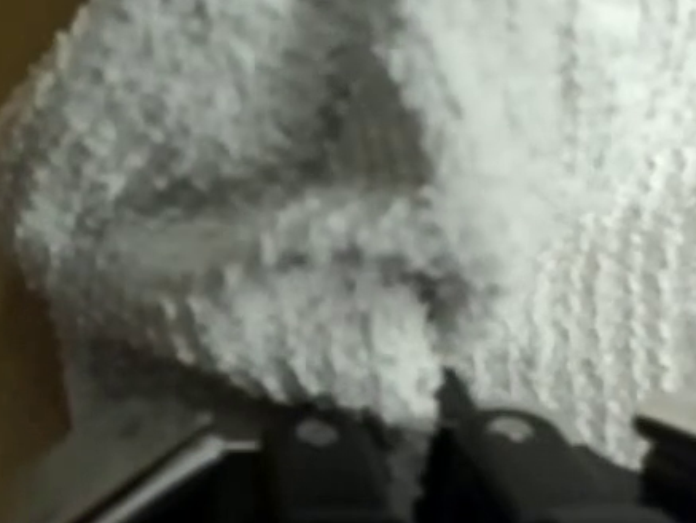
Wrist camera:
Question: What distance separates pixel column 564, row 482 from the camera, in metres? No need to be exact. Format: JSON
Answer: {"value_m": 0.12}

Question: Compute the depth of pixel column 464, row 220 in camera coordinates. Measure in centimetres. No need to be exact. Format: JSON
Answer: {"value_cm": 13}

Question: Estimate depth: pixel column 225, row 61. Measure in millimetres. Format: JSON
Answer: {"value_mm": 135}

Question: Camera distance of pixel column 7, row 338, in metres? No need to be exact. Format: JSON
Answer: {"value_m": 0.18}

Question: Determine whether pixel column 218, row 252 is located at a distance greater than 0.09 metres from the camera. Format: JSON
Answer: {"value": true}

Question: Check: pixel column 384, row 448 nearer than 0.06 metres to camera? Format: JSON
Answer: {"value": false}

